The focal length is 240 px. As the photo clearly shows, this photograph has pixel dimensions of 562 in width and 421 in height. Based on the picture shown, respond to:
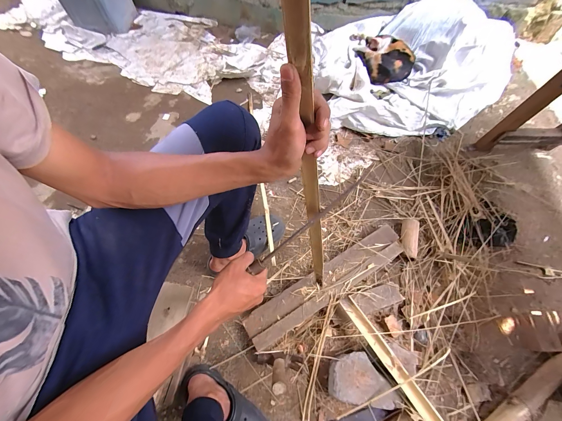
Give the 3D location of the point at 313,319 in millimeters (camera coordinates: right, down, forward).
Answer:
(95, 319, 718)

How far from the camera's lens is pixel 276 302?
717 millimetres

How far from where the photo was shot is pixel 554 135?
3.007ft

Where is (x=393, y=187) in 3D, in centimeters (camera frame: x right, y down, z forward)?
(42.8, -8.9, 93.1)

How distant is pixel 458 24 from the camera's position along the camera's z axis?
41.42 inches

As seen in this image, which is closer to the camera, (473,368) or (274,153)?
(274,153)

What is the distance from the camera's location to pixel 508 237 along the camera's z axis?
80.4 centimetres

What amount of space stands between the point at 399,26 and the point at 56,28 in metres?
1.726

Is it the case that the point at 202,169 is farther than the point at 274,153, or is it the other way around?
the point at 202,169

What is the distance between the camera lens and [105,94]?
3.578ft

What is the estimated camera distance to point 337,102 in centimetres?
101.3

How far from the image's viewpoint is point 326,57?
3.919ft

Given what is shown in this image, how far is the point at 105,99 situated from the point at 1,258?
44.70 inches

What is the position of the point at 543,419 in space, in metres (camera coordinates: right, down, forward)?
(0.699, 0.558, 0.652)

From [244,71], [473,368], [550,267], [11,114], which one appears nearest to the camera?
[11,114]

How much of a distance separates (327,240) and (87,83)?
50.26 inches

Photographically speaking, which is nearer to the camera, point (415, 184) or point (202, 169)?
point (202, 169)

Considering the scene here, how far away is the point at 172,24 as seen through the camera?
129.5 centimetres

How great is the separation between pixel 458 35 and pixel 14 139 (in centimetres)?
147.2

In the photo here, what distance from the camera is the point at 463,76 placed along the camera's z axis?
1067mm

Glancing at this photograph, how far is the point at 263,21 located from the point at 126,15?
68.6 cm

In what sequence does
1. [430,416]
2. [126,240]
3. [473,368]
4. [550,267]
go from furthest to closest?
[550,267]
[473,368]
[430,416]
[126,240]

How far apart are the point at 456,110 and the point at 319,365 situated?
1160 millimetres
